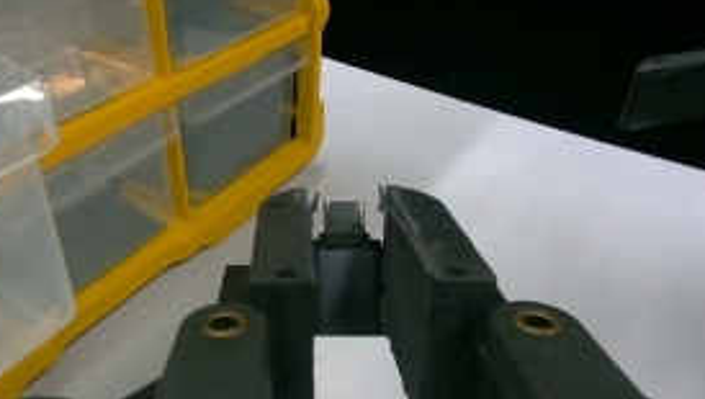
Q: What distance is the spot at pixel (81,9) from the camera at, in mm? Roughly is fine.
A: 225 mm
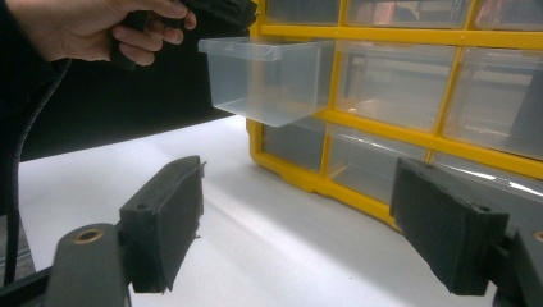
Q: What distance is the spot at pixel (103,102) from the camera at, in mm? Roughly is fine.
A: 515 mm
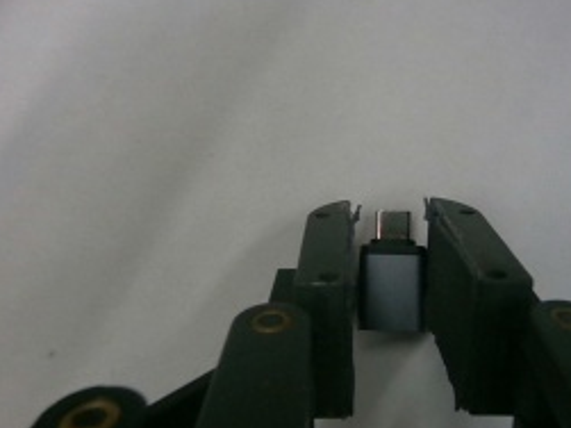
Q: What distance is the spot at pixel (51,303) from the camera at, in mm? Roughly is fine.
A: 120 mm
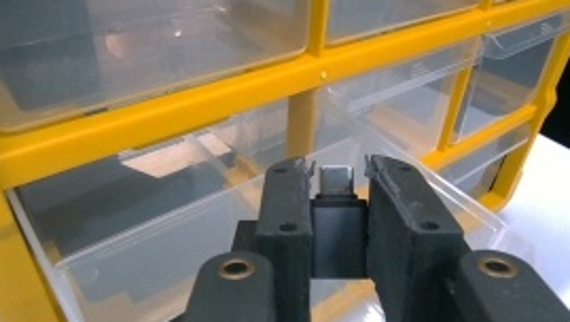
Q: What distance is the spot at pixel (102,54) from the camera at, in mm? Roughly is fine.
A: 140 mm
